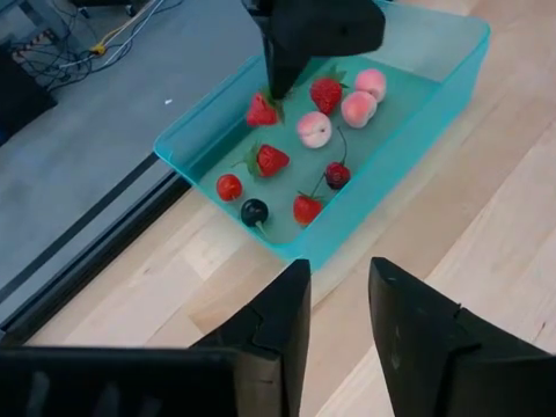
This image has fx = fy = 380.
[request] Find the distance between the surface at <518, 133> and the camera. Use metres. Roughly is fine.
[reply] 0.31m
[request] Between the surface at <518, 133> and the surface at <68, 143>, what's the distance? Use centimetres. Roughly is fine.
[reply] 228cm
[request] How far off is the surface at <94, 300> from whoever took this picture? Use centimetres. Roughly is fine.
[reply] 36cm
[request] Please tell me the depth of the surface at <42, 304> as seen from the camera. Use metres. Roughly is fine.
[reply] 0.36m
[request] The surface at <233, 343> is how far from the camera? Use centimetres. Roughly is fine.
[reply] 6cm
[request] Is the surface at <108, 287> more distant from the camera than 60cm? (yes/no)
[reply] no
